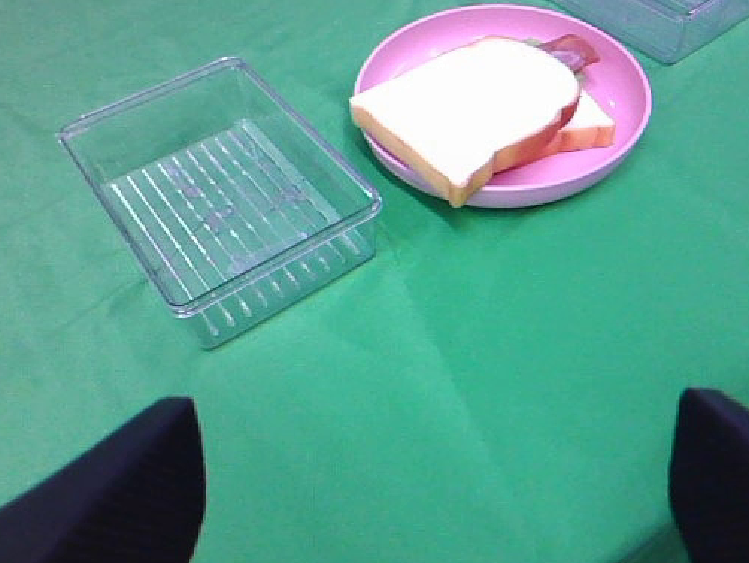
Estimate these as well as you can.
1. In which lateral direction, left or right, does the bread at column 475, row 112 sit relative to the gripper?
right
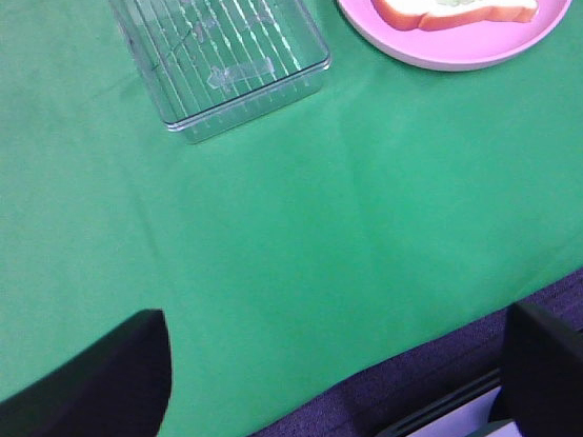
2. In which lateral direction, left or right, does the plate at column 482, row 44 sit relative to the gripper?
right
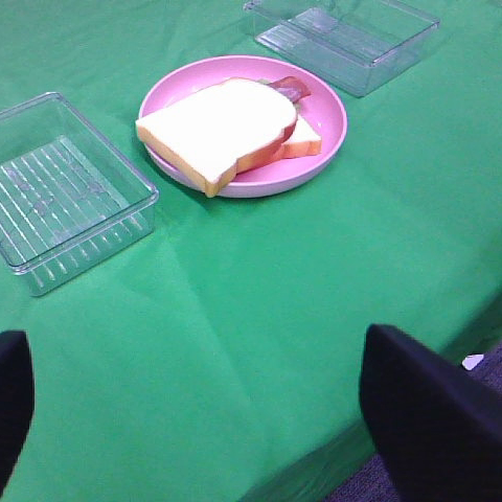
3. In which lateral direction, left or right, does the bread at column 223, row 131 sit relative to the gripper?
right
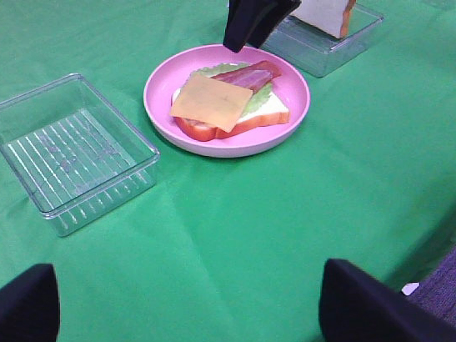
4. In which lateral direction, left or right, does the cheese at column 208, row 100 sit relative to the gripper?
right
